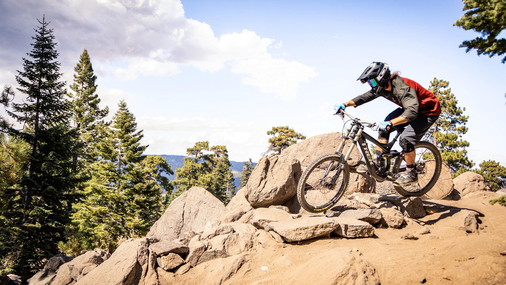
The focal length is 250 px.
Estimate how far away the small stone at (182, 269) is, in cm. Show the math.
Opposite edges: (174, 274), (190, 265)
Physical span ≈ 36.0 cm
Span in the image = √((190 - 174)² + (274 - 265)²) = 18 px
Depth = focal length × physical span / span in the image = 250 × 36.0 / 18 = 500.0 cm
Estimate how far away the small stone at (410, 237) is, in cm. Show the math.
Opposite edges: (400, 237), (418, 238)
Physical span ≈ 35.9 cm
Span in the image = √((418 - 400)² + (238 - 237)²) = 18 px
Depth = focal length × physical span / span in the image = 250 × 35.9 / 18 = 498.6 cm
